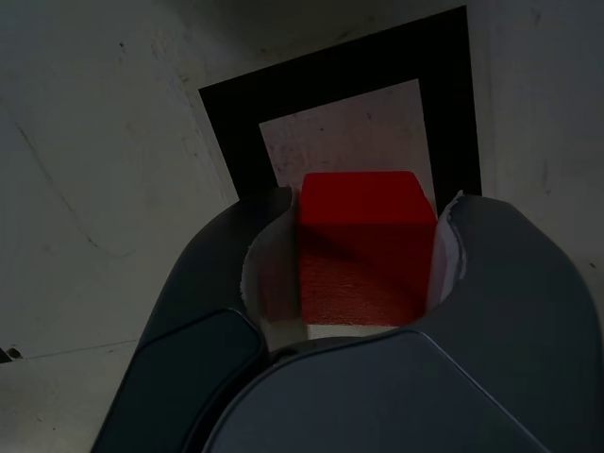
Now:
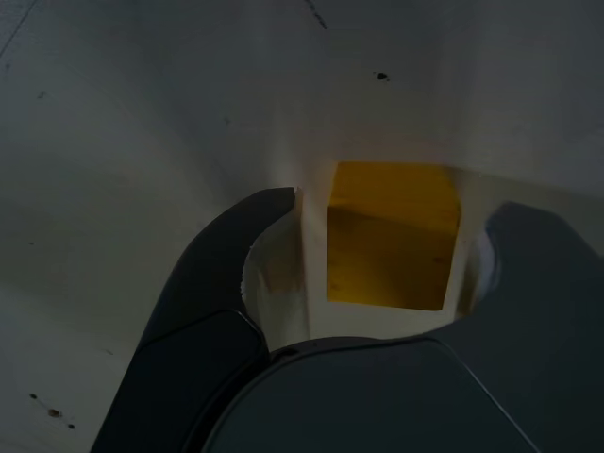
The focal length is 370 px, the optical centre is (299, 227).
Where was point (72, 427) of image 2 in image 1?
out of view
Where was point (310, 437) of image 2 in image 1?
on the gripper
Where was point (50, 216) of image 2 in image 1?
[80, 424]
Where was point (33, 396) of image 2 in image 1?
out of view
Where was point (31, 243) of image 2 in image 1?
[48, 431]
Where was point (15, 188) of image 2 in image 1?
[59, 403]
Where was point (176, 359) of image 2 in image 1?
on the gripper
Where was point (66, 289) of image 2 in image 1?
out of view
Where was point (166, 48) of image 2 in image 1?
hidden
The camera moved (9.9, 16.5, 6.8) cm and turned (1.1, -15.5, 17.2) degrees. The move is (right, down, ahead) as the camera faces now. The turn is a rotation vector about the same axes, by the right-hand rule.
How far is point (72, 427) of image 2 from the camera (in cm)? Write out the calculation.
In image 1: out of view, so can't triangulate
Depth by eye ≈ 28.8 cm
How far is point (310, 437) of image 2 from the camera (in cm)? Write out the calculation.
In image 1: it moves with the camera, so can't triangulate
Depth by eye ≈ 5.1 cm
